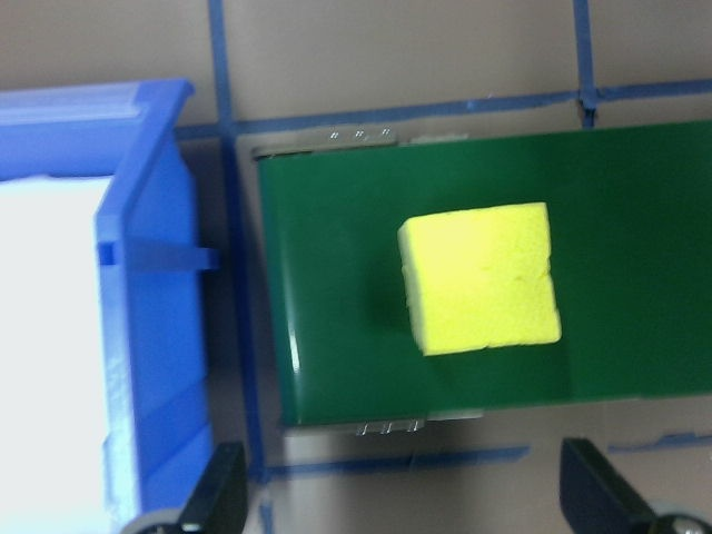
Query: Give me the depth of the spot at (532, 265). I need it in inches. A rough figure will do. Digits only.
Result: 10
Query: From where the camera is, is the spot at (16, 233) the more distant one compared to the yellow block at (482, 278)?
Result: yes
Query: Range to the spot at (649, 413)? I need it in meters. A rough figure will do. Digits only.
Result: 0.34
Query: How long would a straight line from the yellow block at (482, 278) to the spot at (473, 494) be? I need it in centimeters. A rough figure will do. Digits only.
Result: 18
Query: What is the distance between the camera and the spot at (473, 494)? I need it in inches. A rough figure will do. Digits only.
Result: 14
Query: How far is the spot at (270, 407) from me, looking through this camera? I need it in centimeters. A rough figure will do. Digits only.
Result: 35
